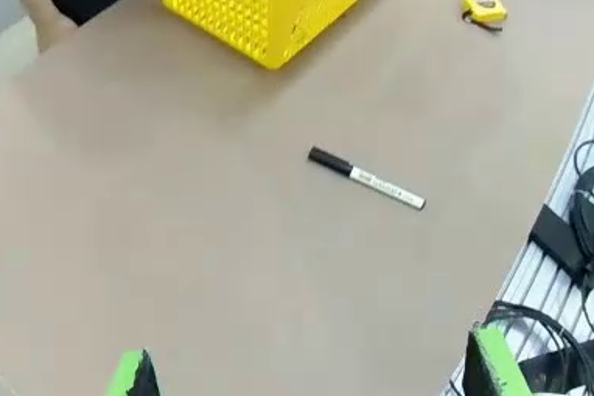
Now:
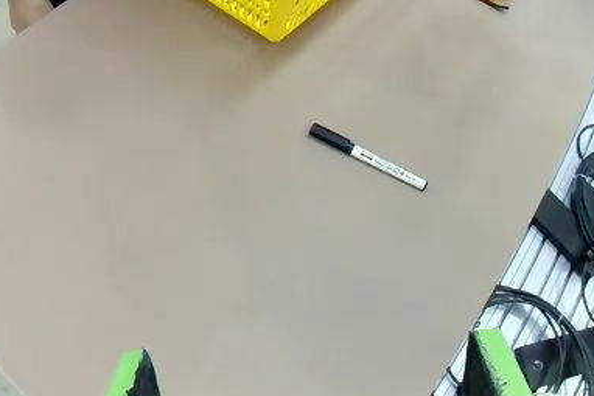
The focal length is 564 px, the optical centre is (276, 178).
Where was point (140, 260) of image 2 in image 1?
[147, 281]
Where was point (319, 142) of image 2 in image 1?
[318, 165]
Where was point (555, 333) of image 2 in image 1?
[558, 345]
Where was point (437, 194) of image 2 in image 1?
[435, 213]
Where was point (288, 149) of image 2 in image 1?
[288, 173]
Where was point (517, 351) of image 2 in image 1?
[520, 364]
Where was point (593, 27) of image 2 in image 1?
[585, 43]
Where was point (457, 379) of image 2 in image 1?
[461, 392]
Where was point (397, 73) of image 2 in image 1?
[393, 97]
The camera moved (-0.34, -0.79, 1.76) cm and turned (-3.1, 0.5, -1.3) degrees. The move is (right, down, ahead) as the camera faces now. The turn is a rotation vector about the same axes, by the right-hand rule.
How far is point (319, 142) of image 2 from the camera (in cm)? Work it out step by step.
Same point in image 1: (318, 165)
Lens distortion: small
With the camera's turn undone = (318, 165) rotated by (3.1, -0.5, 1.3) degrees = (314, 135)
Disparity in y = 135 - 142 = -7 px, too small to triangulate
Depth by eye: about 59.5 cm
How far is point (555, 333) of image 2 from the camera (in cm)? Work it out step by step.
Same point in image 1: (558, 345)
Lens distortion: too large to triangulate
Depth by eye: about 65.9 cm
